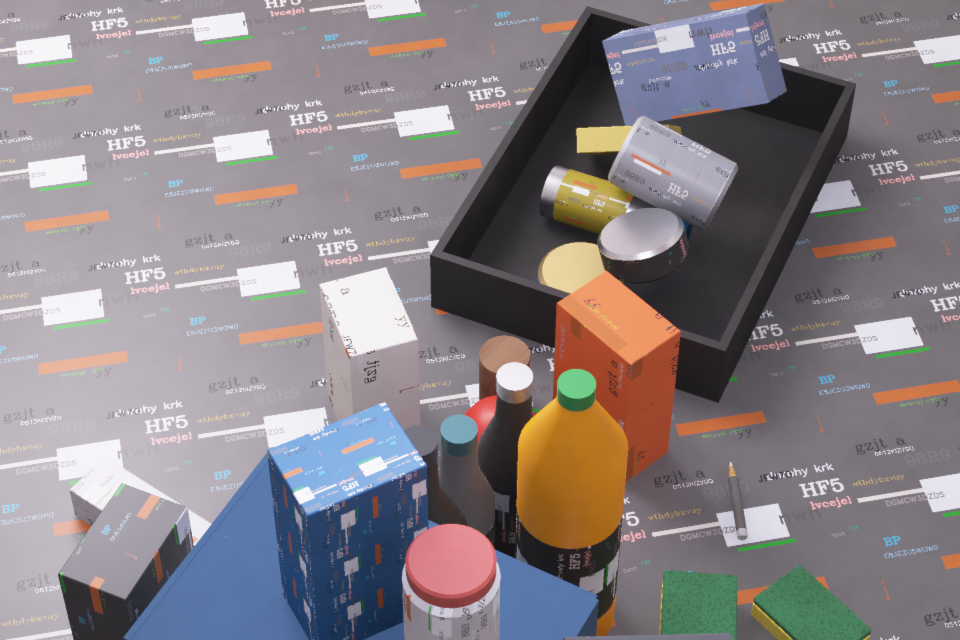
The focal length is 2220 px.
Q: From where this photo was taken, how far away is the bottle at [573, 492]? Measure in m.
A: 1.75 m
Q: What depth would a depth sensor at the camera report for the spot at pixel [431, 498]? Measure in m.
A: 1.73 m
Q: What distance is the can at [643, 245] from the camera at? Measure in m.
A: 2.12 m
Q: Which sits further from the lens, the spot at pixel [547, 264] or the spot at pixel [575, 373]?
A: the spot at pixel [547, 264]
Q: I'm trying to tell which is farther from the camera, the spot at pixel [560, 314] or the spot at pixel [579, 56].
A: the spot at pixel [579, 56]
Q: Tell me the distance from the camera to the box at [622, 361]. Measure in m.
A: 1.92 m
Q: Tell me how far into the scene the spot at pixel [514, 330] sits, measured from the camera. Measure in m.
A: 2.16 m
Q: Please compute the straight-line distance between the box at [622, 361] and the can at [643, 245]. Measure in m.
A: 0.23 m
